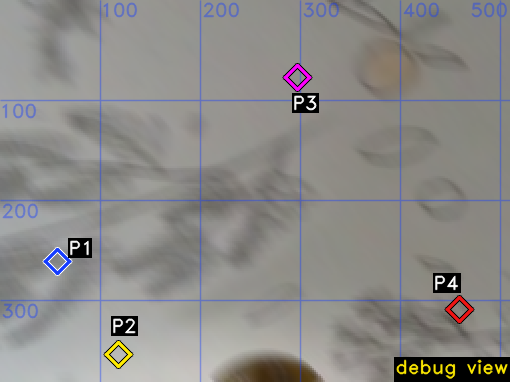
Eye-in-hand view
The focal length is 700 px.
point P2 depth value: 12.5 centimetres
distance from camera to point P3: 11.0 centimetres
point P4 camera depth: 11.5 centimetres
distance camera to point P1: 12.3 centimetres
